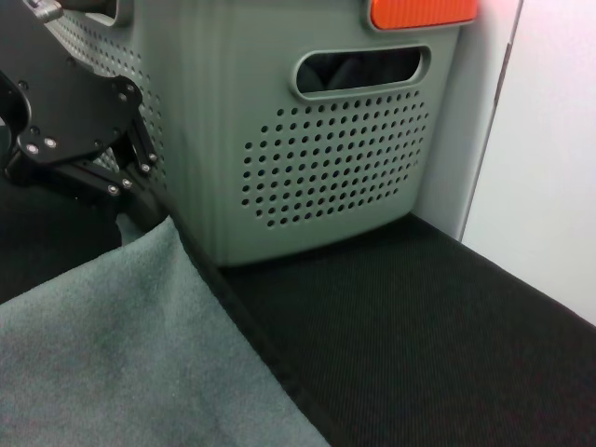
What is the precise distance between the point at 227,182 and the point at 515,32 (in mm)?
219

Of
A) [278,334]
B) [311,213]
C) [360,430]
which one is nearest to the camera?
[360,430]

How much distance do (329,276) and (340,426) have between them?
13.8cm

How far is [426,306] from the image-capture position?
389mm

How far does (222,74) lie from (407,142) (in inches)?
6.59

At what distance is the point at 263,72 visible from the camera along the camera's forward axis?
327 mm

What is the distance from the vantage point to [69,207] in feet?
1.562

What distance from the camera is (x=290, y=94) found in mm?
344

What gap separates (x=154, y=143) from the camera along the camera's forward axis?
1.256 ft

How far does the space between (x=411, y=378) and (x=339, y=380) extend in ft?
0.139

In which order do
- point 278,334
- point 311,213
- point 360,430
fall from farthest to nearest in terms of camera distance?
point 311,213 → point 278,334 → point 360,430

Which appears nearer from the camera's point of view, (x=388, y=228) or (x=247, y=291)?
(x=247, y=291)

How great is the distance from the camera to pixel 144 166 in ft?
1.082

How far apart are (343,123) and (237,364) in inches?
6.80

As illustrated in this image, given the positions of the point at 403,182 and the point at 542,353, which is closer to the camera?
the point at 542,353

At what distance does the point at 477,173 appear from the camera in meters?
0.441

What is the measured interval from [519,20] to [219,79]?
0.206m

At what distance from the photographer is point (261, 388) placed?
300 mm

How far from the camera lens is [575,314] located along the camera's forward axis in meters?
0.390

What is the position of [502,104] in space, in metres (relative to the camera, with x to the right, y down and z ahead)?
(0.141, -0.086, 0.405)

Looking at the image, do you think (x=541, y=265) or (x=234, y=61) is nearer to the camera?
(x=234, y=61)

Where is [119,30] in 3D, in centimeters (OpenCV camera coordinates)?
(-12.0, -12.6, 36.9)

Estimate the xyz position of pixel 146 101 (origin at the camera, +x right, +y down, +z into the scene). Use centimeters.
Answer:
(-10.3, -8.2, 37.3)
